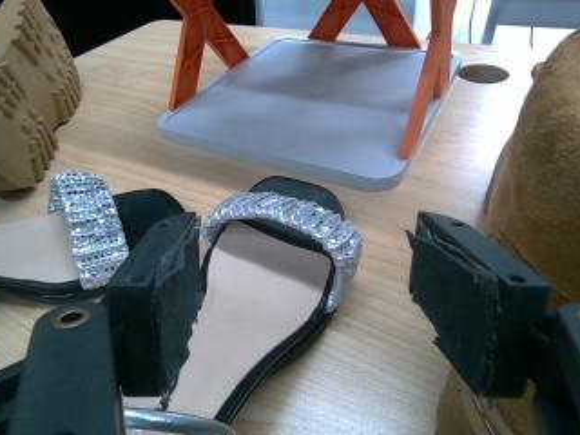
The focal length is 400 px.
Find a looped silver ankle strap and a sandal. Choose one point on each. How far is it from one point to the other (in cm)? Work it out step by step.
Looped silver ankle strap: pixel (80, 194), depth ~ 25.0 cm
Sandal: pixel (280, 261), depth ~ 23.2 cm
Offset across the image ~ 13.3 cm
Depth offset = 25.0 - 23.2 = 1.8 cm
Total distance = sqrt(offset across the image**2 + depth offset**2) = sqrt(13.3**2 + 1.8**2) = 13.4 cm
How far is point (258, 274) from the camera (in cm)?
22.6
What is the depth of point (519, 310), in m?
0.070
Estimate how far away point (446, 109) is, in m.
0.368
